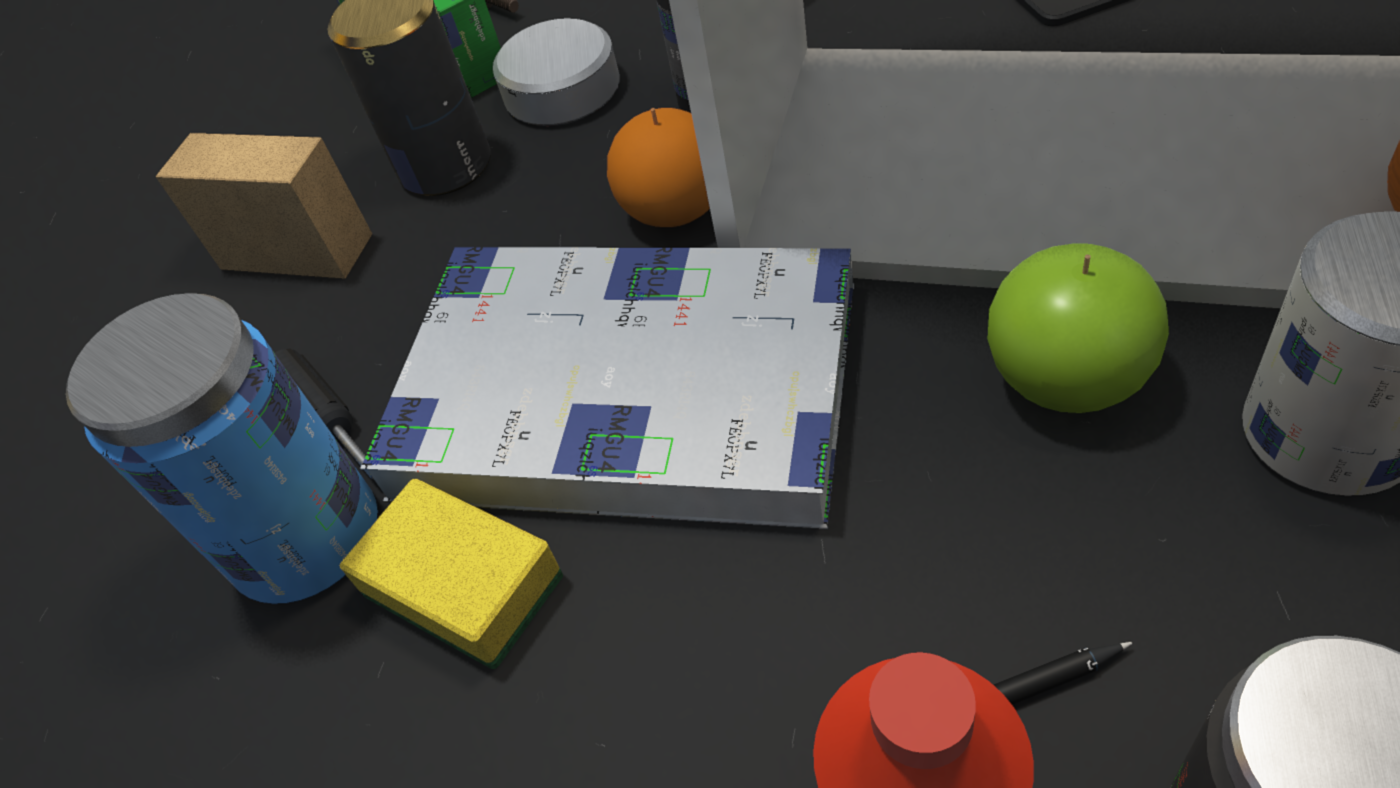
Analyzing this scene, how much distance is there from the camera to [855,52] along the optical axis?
0.728 metres

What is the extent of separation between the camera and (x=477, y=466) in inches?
21.01

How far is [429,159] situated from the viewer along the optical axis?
69.6 cm

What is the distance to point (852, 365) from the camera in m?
0.577

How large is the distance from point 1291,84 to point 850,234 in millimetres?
282

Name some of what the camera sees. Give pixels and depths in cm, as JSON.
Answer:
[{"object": "sponge", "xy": [454, 571], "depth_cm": 49.7}, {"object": "can", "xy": [556, 72], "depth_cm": 73.1}]

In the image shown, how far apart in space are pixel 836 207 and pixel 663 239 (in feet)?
0.353

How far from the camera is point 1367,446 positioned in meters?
0.452

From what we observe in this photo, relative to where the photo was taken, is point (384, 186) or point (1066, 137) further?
point (384, 186)

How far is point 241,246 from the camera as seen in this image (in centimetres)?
68.5

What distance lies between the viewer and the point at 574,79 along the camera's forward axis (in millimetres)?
726

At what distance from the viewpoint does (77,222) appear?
0.770m

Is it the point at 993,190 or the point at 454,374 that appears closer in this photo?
the point at 454,374

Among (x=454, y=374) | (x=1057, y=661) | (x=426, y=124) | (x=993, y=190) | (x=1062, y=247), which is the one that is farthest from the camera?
(x=426, y=124)

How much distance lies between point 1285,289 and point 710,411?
0.299 meters

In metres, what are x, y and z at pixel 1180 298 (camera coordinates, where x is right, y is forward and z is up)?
(0.253, 0.568, 0.050)

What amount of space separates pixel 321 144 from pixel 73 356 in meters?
0.213

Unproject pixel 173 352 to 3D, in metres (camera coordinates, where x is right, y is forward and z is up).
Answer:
(-0.219, 0.447, 0.017)
